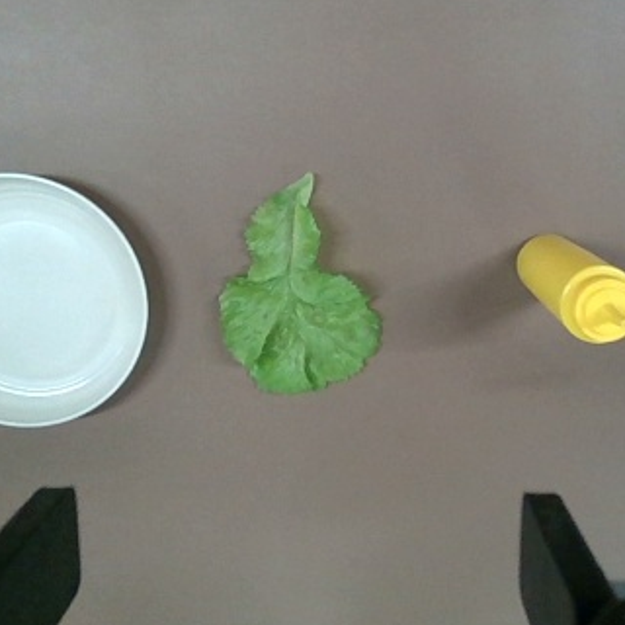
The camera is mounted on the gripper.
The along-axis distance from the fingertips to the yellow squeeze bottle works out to 273mm.
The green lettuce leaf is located 418mm from the end effector's fingertips.
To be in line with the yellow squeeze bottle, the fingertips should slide 148mm right.
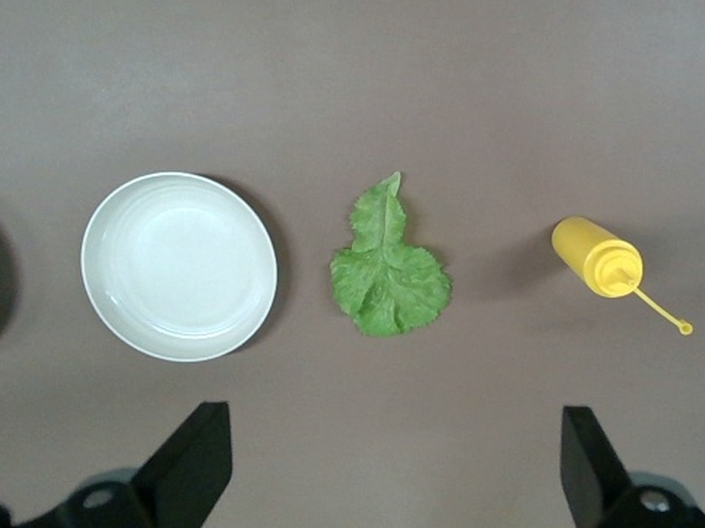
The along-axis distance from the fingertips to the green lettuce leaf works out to 413mm.
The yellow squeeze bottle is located 310mm from the end effector's fingertips.
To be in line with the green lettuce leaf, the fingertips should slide 33mm left.
